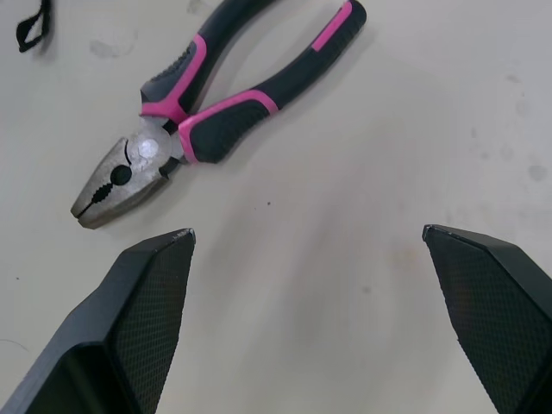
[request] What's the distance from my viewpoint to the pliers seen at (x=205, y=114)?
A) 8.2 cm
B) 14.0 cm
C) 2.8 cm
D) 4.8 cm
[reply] B
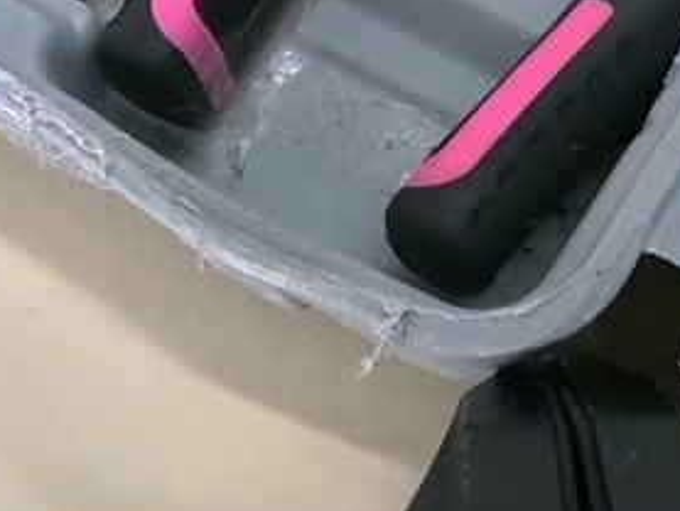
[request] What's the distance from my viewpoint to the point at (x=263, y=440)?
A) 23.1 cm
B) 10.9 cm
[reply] B
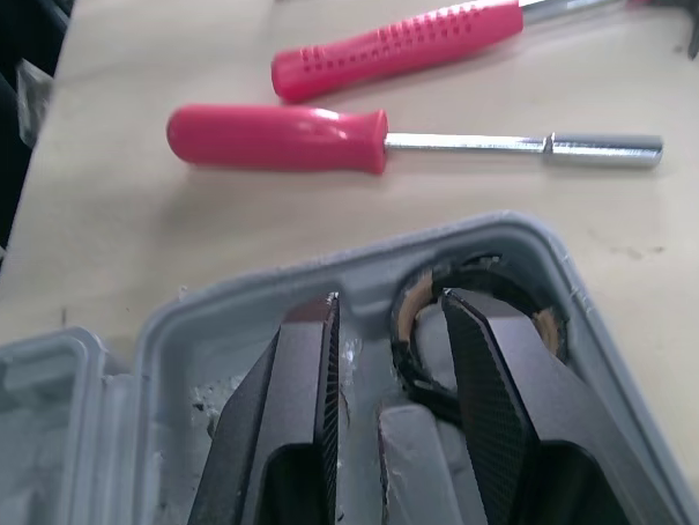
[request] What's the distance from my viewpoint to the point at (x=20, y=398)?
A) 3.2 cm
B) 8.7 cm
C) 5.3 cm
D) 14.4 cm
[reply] D
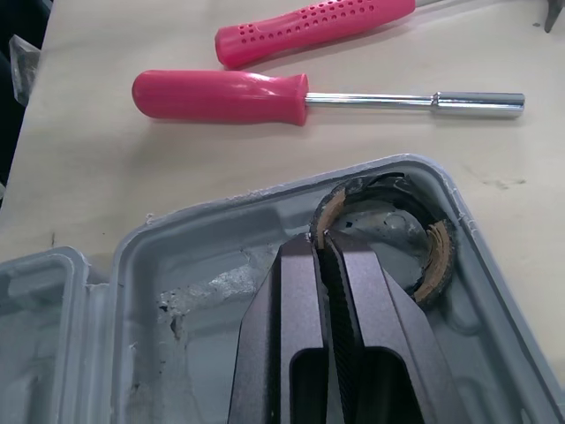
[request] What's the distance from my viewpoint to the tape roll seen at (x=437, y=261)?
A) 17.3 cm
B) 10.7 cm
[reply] B
